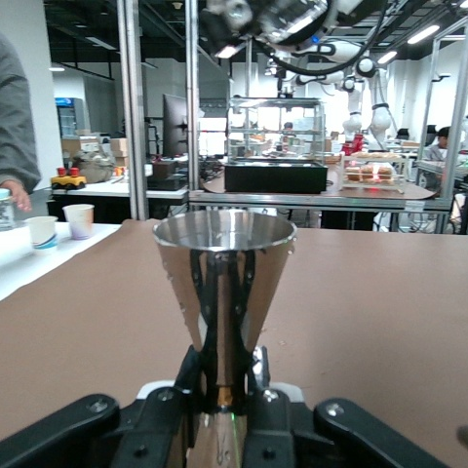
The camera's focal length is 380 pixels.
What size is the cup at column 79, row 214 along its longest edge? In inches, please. 3.8 inches
